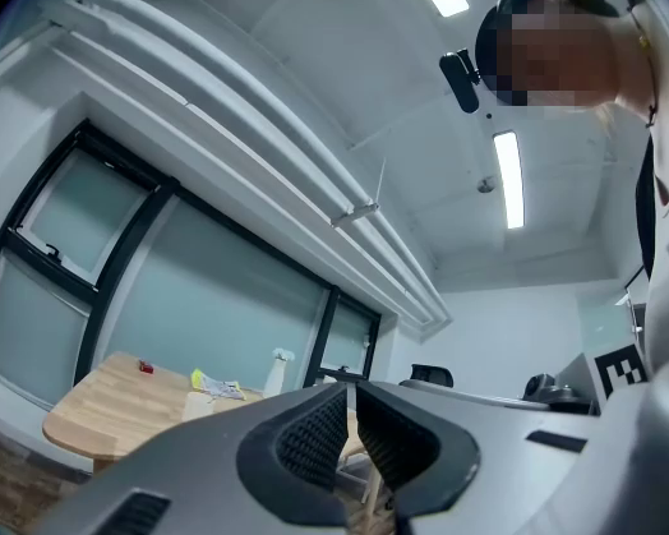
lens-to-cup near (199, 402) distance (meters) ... 0.39
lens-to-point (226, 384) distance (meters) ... 0.83
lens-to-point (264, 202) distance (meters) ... 1.27
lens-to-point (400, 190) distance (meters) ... 2.39
